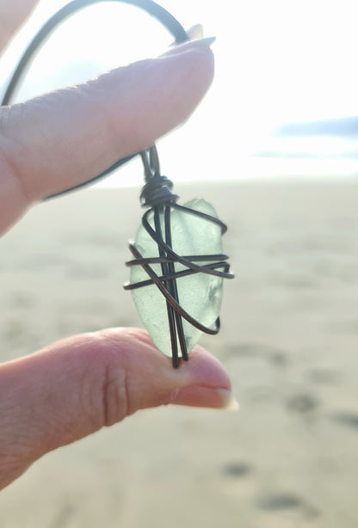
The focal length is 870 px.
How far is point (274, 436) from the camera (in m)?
0.242
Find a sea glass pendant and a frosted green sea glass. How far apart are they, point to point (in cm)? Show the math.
Sea glass pendant: pixel (177, 266), depth ≈ 17.7 cm
Frosted green sea glass: pixel (188, 286), depth ≈ 18.0 cm
Gap in the image plane ≈ 0.5 cm
Depth gap = 18.0 - 17.7 = 0.3 cm
Distance = sqrt(gap in the image plane^2 + depth gap^2) = sqrt(0.5^2 + 0.3^2) = 0.6 cm
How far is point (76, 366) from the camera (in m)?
0.188
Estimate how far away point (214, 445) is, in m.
0.241
